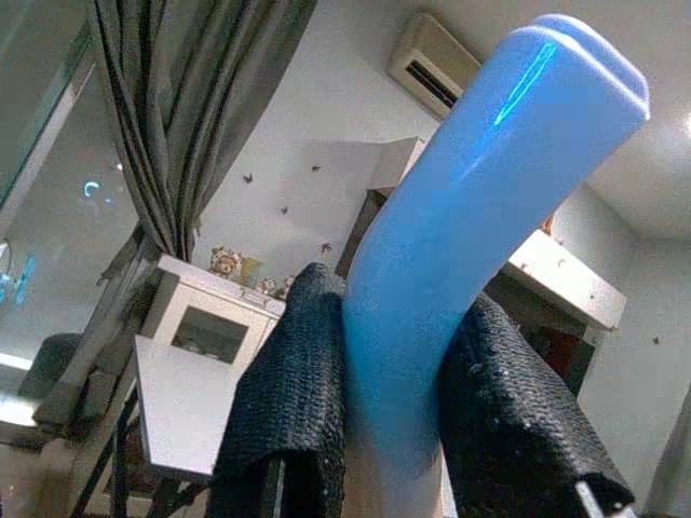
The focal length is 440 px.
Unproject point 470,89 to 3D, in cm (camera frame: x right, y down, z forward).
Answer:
(2.1, -2.8, 7.2)

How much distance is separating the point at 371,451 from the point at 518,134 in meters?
0.06

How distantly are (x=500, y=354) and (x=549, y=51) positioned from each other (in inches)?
1.80

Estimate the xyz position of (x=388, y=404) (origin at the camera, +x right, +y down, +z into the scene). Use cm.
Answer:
(0.7, 2.6, 7.5)

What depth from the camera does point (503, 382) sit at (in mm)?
60

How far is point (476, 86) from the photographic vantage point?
2.80 inches

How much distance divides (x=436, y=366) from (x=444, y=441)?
0.47 inches

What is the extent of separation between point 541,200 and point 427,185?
0.059 feet

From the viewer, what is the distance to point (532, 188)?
67 mm

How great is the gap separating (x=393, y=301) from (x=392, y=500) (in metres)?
0.04

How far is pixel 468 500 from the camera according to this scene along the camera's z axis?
63 millimetres

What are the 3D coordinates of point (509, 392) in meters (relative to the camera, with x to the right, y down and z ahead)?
(0.022, 0.018, 0.059)

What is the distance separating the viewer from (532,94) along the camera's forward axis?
0.07 meters

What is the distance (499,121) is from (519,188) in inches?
0.42

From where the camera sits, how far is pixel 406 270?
6.9cm

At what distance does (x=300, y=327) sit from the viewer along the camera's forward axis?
69mm

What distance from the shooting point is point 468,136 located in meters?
0.07

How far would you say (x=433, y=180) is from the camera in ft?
0.23
